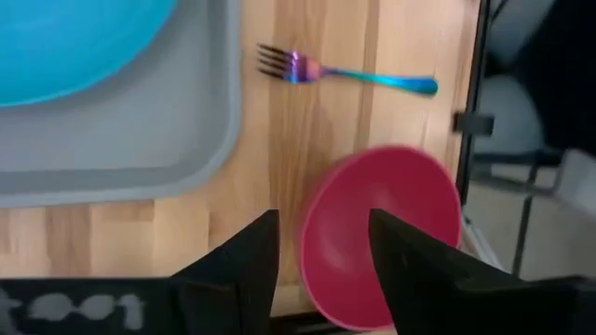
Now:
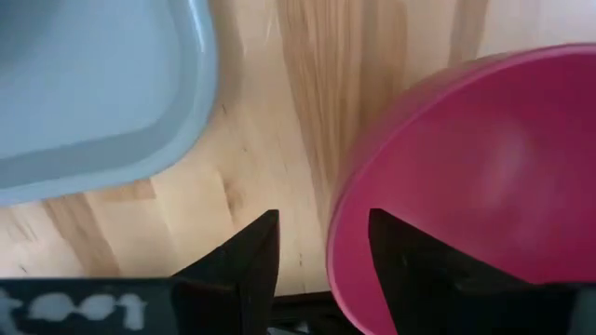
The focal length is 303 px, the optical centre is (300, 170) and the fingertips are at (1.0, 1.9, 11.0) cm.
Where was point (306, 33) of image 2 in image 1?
[282, 126]
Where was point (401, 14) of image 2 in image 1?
[331, 126]
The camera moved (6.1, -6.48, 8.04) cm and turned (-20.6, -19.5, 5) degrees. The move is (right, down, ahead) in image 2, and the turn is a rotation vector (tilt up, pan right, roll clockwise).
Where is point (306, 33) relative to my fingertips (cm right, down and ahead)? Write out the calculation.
In image 1: (282, 126)
Lens distortion: small
With the camera's turn undone = (282, 126) rotated by (20.6, 19.5, -5) degrees = (383, -5)
Disparity in x = 383 - 306 = 77 px
Pixels from centre = 383 - 300 = 83 px
Depth = (focal length * move right - pixels from centre * move ahead) / disparity = (303 * 6.1 - 83 * 8.04) / 77 = (1848.3 - 667.32) / 77 = 1180.98 / 77 = 15.3 cm
Right of the camera = (x - centre x) * depth / focal length = (306 - 300) * 15.3 / 303 = 0.3 cm
Down from the camera = (y - centre y) * depth / focal length = (33 - 170) * 15.3 / 303 = -6.9 cm
From the fingertips = (right, down, depth) - fingertips = (0.3, -6.9, 15.3) - (1.0, 1.9, 11.0) = (-0.7, -8.8, 4.3) cm
Is that point where the fingertips would close? no
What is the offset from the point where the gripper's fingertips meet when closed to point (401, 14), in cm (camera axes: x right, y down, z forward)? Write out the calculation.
In image 1: (331, 126)
Lens distortion: small
With the camera's turn undone = (331, 126) rotated by (20.6, 19.5, -5) degrees = (447, -19)
Disparity in x = 447 - 401 = 46 px
Pixels from centre = 447 - 300 = 147 px
Depth = (focal length * move right - pixels from centre * move ahead) / disparity = (303 * 6.1 - 147 * 8.04) / 46 = (1848.3 - 1181.88) / 46 = 666.42 / 46 = 14.5 cm
Right of the camera ~ 5.0 cm
Down from the camera ~ -7.5 cm
From the fingertips = (right, down, depth) - fingertips = (5.0, -7.5, 14.5) - (1.0, 1.9, 11.0) = (4.0, -9.4, 3.5) cm
Is that point where the fingertips would close? no
